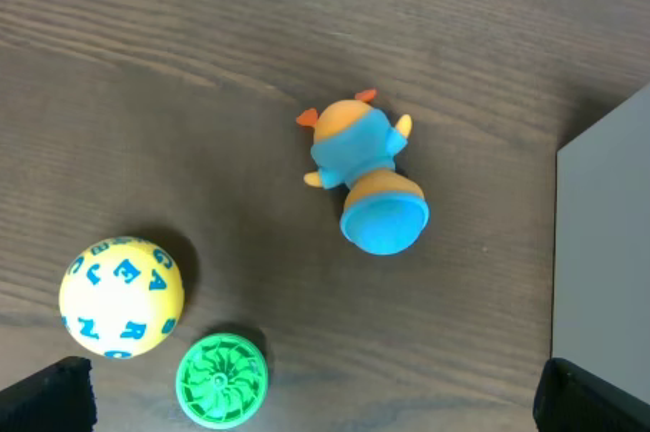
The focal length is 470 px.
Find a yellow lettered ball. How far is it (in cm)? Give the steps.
Location: (122, 289)
Endpoints: (77, 340), (165, 252)
Apparent size = √((165 - 77)² + (340 - 252)²) = 124 px
Physical size ≈ 6.2 cm
Distance = focal length · physical size / apparent size = 470 · 6.2 / 124 = 23.5 cm
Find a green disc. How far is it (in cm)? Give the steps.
Location: (221, 382)
Endpoints: (221, 334), (221, 428)
Apparent size = 428 - 334 = 94 px
Physical size ≈ 5.1 cm
Distance = focal length · physical size / apparent size = 470 · 5.1 / 94 = 25.5 cm
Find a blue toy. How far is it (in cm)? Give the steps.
Location: (357, 146)
Endpoints: (348, 100), (378, 253)
Apparent size = √((378 - 348)² + (253 - 100)²) = 156 px
Physical size ≈ 9.8 cm
Distance = focal length · physical size / apparent size = 470 · 9.8 / 156 = 29.5 cm
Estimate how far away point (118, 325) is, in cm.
23.4
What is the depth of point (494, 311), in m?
0.309
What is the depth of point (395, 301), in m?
0.306
